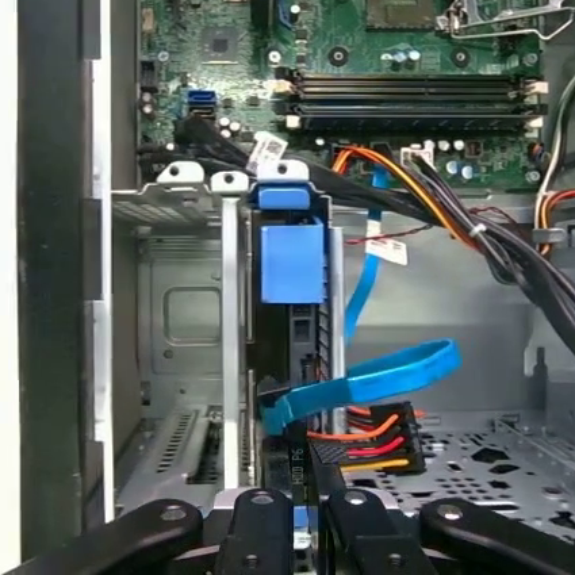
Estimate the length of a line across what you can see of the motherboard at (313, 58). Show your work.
Real size ≈ 24.2 cm
Edges: (141, 58), (540, 58)
Apparent size = 540 − 141 = 399 px
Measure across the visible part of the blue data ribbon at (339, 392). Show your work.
Real size ≈ 7.3 cm
Edges: (263, 418), (458, 353)
Apparent size = √((458 − 263)² + (418 − 353)²) = 206 px
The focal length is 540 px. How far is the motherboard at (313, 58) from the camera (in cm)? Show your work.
Distance = focal length × real size ÷ apparent size = 540 × 24.2 ÷ 399 = 32.8 cm
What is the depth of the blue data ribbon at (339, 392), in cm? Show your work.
Distance = focal length × real size ÷ apparent size = 540 × 7.3 ÷ 206 = 19.1 cm
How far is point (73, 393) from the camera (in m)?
0.16
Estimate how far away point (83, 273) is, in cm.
16.5
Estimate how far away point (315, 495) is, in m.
0.12
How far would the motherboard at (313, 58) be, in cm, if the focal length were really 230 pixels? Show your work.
Distance = focal length × real size ÷ apparent size = 230 × 24.2 ÷ 399 = 13.9 cm
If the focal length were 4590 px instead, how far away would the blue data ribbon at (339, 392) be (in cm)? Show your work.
Distance = focal length × real size ÷ apparent size = 4590 × 7.3 ÷ 206 = 162.7 cm
